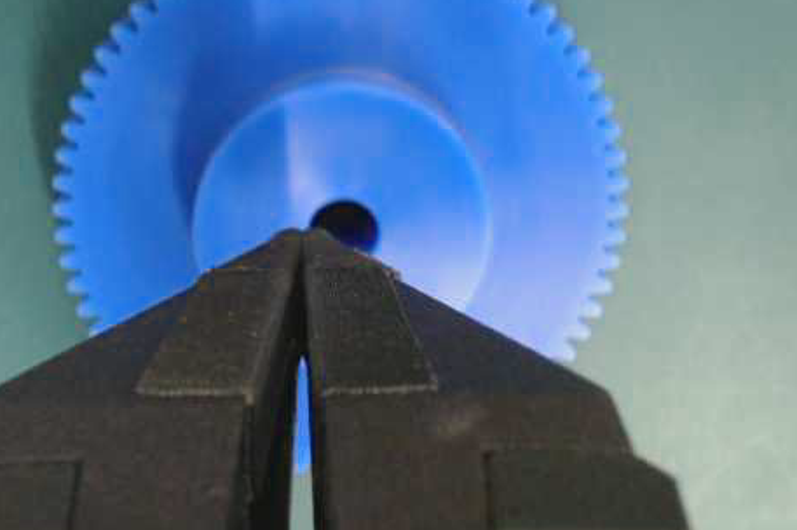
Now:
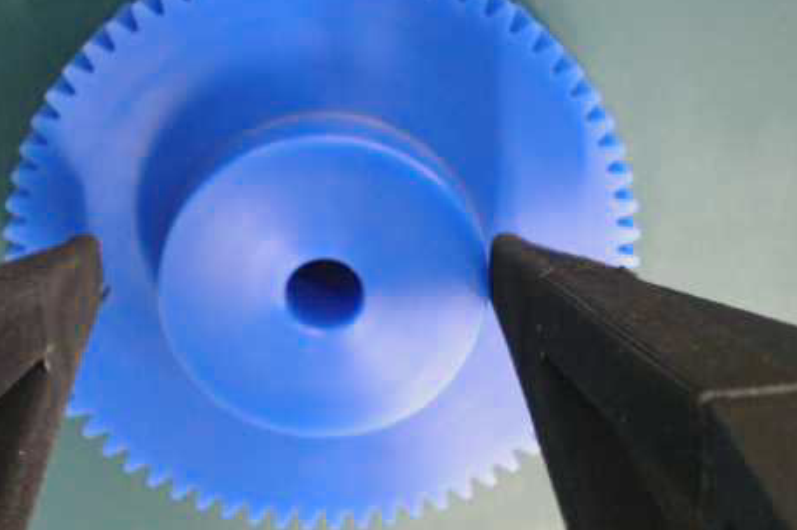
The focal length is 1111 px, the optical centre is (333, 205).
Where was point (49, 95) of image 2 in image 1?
[97, 53]
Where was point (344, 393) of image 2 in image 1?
hidden
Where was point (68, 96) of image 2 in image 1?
[114, 55]
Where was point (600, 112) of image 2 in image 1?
[589, 72]
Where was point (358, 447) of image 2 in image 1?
hidden
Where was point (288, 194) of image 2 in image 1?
[311, 133]
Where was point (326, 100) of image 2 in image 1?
[345, 52]
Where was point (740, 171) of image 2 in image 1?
[720, 134]
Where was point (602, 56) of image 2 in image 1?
[591, 27]
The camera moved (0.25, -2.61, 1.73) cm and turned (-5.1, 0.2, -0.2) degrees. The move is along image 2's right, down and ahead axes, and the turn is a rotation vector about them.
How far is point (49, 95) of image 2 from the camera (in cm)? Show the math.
Match in image 1: (97, 53)
Lens distortion: small
With the camera's turn undone = (97, 53) rotated by (5.1, -0.2, 0.2) degrees = (90, -50)
Shift in y = -50 − 95 = -145 px
Pixels from centre = -50 − 205 = -255 px
Depth = (focal length × move down − pixels from centre × move ahead) ÷ shift = (1111 × (-2.61) − (-255) × 1.73) ÷ (-145) = (-2899.71 − (-441.15)) ÷ (-145) = -2458.56 ÷ (-145) = 17.0 cm
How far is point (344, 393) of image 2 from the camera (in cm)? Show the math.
Match in image 1: hidden, so can't triangulate
Estimated depth ≈ 17.3 cm
